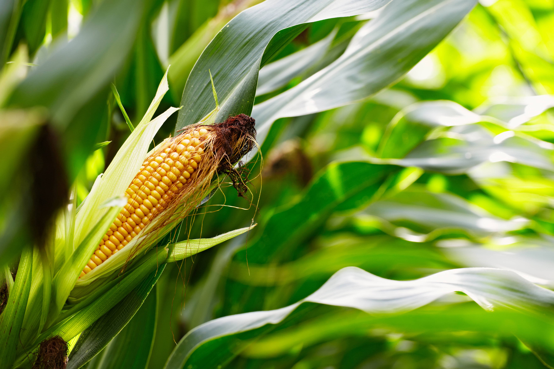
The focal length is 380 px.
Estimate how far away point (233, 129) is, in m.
0.295
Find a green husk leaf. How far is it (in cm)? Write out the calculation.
Pixel: (136, 240)
Opposite edges: (85, 285), (168, 109)
Apparent size = sqrt((168 - 85)^2 + (285 - 109)^2) = 195 px
Actual size: about 14.2 cm
Depth = focal length * actual size / apparent size = 380 * 14.2 / 195 = 27.7 cm
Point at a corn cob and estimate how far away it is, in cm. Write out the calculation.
Pixel: (172, 178)
Opposite edges: (79, 276), (247, 115)
Apparent size = sqrt((247 - 79)^2 + (276 - 115)^2) = 233 px
Actual size: about 17.7 cm
Depth = focal length * actual size / apparent size = 380 * 17.7 / 233 = 28.9 cm
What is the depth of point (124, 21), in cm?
18.0
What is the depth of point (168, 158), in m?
0.290
